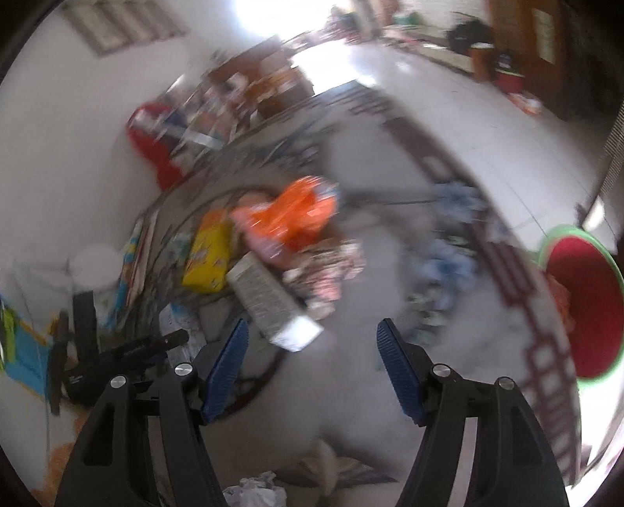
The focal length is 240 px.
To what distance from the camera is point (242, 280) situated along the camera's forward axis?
252mm

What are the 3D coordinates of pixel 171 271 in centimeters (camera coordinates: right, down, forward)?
(-28.7, 3.5, 43.3)

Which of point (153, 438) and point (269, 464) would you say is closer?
point (269, 464)

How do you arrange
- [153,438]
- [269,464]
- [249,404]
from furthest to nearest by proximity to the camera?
[153,438], [249,404], [269,464]

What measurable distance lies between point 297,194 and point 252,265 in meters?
0.092

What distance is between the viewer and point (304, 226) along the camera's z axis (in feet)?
0.867

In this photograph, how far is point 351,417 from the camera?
0.188 meters

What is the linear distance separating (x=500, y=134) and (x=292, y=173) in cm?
139.7

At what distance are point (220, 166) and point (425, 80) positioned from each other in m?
2.176

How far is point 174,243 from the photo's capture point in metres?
0.401

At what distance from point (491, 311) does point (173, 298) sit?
0.476 m

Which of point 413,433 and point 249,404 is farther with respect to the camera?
point 249,404

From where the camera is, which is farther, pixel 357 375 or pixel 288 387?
pixel 288 387

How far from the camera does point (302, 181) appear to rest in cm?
25.3

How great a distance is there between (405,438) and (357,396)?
0.065 m

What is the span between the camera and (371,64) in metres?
2.255

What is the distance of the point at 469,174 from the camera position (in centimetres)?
25.5

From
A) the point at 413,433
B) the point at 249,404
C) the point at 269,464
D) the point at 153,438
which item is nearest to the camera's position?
the point at 413,433

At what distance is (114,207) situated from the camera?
667mm

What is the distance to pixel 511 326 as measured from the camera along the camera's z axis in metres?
0.160

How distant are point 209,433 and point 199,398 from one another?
0.269m

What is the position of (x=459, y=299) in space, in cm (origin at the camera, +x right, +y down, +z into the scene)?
(14.2, 4.3, 19.9)

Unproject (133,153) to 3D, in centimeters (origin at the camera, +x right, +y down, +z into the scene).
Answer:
(-81.5, -46.7, 81.2)
